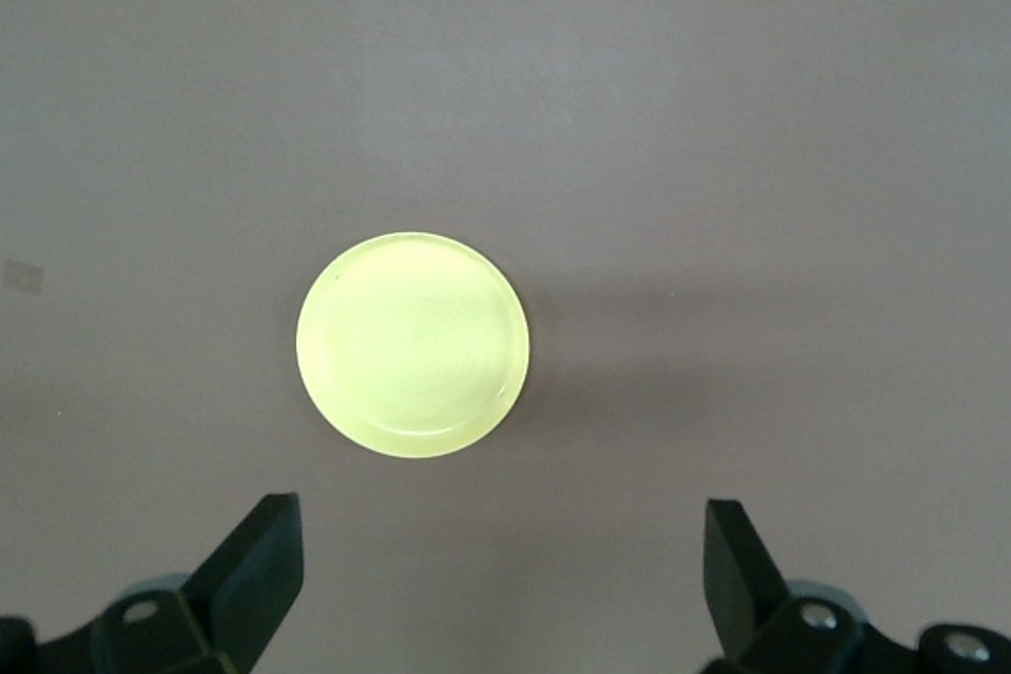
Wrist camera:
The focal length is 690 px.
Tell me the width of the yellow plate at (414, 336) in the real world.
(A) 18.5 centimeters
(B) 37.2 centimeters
A
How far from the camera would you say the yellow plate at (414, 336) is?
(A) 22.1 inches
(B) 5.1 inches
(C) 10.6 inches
A
